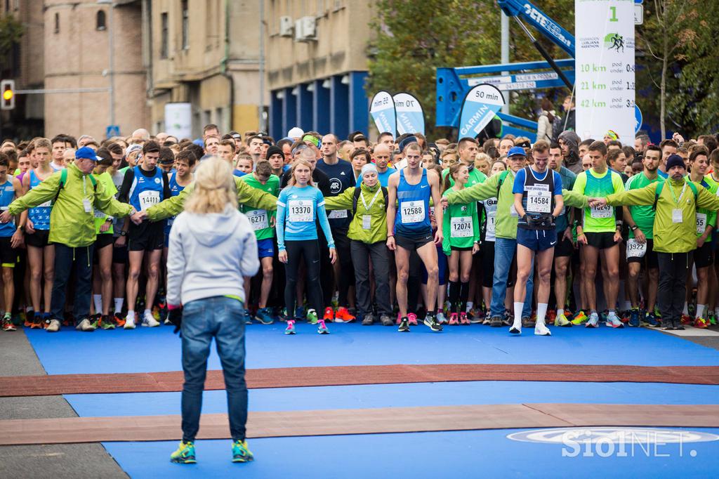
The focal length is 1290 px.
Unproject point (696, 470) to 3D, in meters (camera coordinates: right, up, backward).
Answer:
(2.16, -1.48, -8.23)

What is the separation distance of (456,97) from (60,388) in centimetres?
1502

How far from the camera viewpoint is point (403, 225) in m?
15.0

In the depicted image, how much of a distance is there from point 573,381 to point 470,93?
31.5 feet

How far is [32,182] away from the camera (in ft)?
49.4

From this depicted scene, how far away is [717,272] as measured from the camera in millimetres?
16172

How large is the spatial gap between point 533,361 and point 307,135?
585 centimetres

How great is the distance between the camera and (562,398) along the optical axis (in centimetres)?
1074

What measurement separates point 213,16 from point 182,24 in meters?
4.28

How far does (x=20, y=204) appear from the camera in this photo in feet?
47.2

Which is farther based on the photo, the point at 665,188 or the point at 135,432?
the point at 665,188

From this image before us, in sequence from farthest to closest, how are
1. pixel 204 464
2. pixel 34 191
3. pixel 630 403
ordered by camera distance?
pixel 34 191
pixel 630 403
pixel 204 464

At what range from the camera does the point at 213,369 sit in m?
12.2

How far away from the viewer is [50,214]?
15.0 metres

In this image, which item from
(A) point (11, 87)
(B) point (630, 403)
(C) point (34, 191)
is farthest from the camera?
(A) point (11, 87)

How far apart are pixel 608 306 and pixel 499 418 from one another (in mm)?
6114

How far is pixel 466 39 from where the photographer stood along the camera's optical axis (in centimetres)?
3012

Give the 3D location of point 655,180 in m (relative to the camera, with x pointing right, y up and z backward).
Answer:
(3.52, 0.70, -15.29)

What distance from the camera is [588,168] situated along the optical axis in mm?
15234

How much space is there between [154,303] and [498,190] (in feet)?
14.9

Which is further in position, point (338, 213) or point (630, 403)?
point (338, 213)

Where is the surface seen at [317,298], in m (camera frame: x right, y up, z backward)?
(-0.50, -0.70, -15.41)

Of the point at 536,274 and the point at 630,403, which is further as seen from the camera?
the point at 536,274
